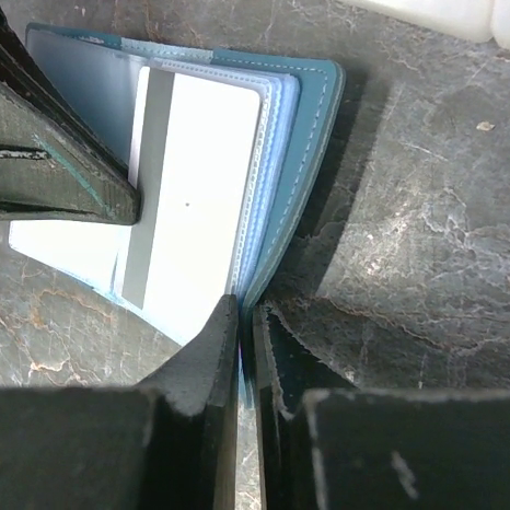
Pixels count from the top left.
> Work out how long the silvery-white credit card is.
My estimate is 88mm.
> The silvery-white credit card — depth?
Close to 151mm.
